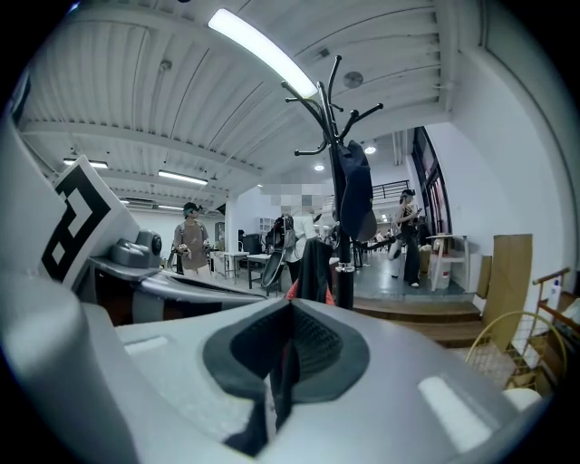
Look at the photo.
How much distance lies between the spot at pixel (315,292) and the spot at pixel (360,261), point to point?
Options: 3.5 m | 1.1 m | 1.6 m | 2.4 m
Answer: 3.5 m
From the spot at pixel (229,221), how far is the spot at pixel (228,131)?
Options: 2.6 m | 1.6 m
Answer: 2.6 m
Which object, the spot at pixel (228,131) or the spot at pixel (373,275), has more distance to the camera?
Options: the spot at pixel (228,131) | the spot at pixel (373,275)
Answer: the spot at pixel (373,275)
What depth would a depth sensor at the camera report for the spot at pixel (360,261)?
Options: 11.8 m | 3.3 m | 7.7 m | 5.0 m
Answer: 3.3 m
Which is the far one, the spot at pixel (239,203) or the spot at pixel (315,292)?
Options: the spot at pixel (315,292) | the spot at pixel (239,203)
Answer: the spot at pixel (239,203)
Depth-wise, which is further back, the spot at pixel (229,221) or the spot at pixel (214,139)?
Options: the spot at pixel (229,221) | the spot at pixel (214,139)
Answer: the spot at pixel (229,221)
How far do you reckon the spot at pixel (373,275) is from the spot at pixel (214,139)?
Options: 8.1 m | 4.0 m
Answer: 4.0 m
